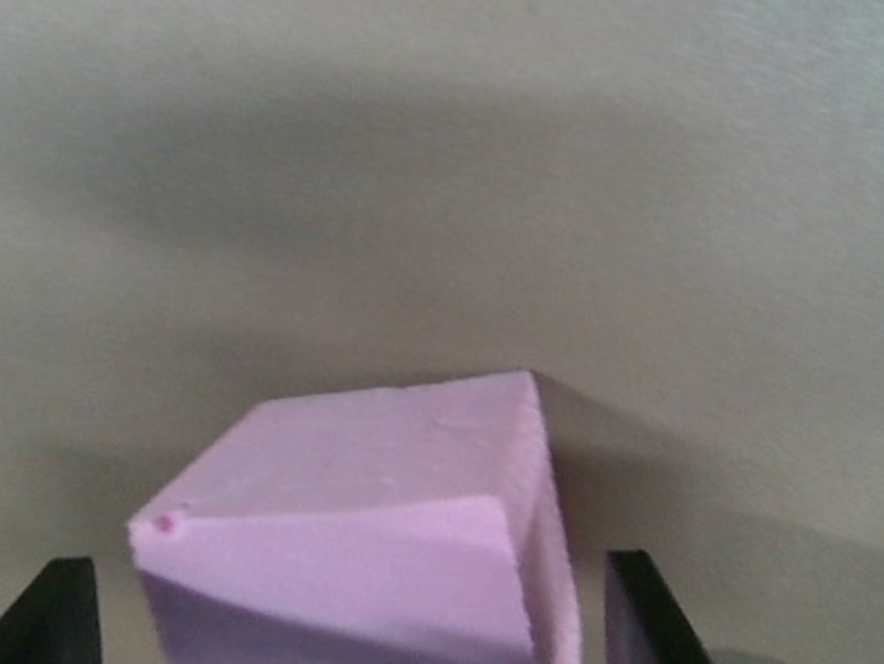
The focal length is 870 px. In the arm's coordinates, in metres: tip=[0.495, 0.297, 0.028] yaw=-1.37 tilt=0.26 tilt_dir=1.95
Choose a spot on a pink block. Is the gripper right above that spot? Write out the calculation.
Pink block: at (359, 604)
Going straight down, the gripper lands at: (353, 566)
Offset right in the picture ≈ 0.012 m
Offset up in the picture ≈ 0.015 m, after correcting for the viewing angle (in raw pixels, the point is below the landing spot)
Picture right, in the arm's axes = (cos(yaw), sin(yaw)) = (cos(-1.37), sin(-1.37)) = (0.199, -0.980)
Picture up, in the arm's axes = (-sin(yaw), cos(yaw)) = (0.980, 0.199)
Move = offset right * picture right + offset up * picture up = 0.012 * (0.199, -0.980) + 0.015 * (0.980, 0.199) = (0.017, -0.009) m
New position = tip + move = (0.495, 0.297) + (0.017, -0.009) = (0.512, 0.288) m
Length of the move = sqrt(0.017^2 + (-0.009)^2) = 0.019 m
Lined up (within 0.02 m)? 0.019 < 0.02, so yes
